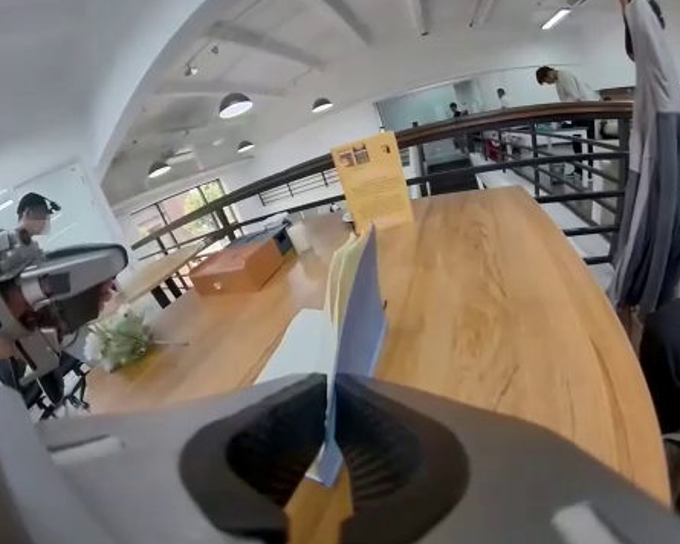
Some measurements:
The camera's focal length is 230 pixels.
<question>The point at column 298, row 132 is how far from the camera? Give it in feet.</question>
<answer>The camera is 19.3 feet from the point at column 298, row 132.</answer>
<question>What's the depth to the point at column 379, row 112? Give it in feet.</question>
<answer>It's about 17.2 feet away.</answer>
<question>Is it the point at column 343, row 234 or the point at column 188, row 136 that's closer to the camera?</question>
<answer>Should be the point at column 343, row 234.</answer>
<question>Estimate depth: the point at column 142, row 314. Give it in feet.</question>
<answer>Roughly 1.6 feet.</answer>
<question>Measured from the camera, is the point at column 347, row 48 farther than the point at column 347, row 126? Return a boolean.</question>
<answer>False</answer>
